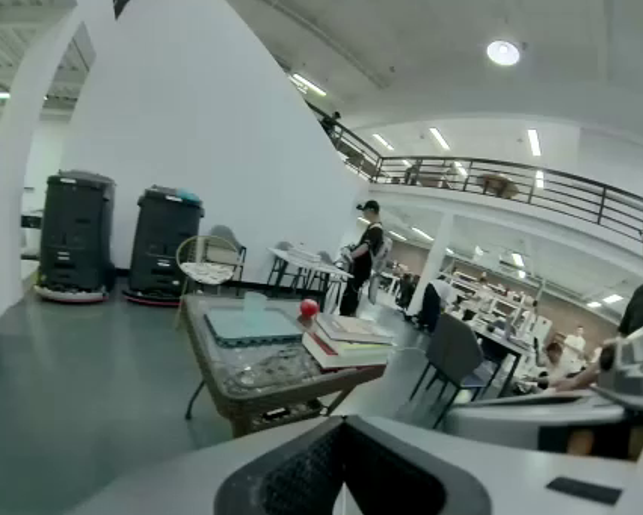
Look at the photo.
Give me the depth of point x=171, y=352.
A. 32 centimetres
B. 135 centimetres
C. 66 centimetres
D. 16 centimetres
B. 135 centimetres
Give me the depth of point x=316, y=277.
A. 371 centimetres
B. 237 centimetres
C. 97 centimetres
D. 151 centimetres
A. 371 centimetres
Give me the depth of point x=504, y=354.
A. 207 centimetres
B. 439 centimetres
A. 207 centimetres
Give me the depth of point x=412, y=326.
A. 740 centimetres
B. 1396 centimetres
C. 208 centimetres
D. 392 centimetres
D. 392 centimetres
Give me the depth of point x=178, y=419.
A. 87 centimetres
B. 153 centimetres
A. 87 centimetres
Give me the depth of point x=427, y=328.
A. 376 centimetres
B. 555 centimetres
A. 376 centimetres
What is the distance between the camera and point x=215, y=434?
A. 141 centimetres
B. 85 centimetres
B. 85 centimetres
